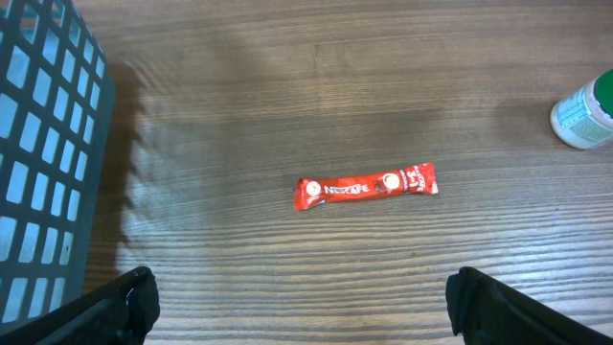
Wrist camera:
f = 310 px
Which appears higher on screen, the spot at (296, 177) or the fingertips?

The spot at (296, 177)

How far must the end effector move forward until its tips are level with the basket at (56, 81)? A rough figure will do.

0.18 metres

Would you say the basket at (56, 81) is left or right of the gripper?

Left

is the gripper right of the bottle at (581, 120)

No

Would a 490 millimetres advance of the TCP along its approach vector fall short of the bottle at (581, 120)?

No

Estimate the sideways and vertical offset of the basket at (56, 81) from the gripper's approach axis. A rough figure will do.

Left: 0.20 metres, then up: 0.03 metres

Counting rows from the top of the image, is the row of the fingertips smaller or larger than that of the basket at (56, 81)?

Larger

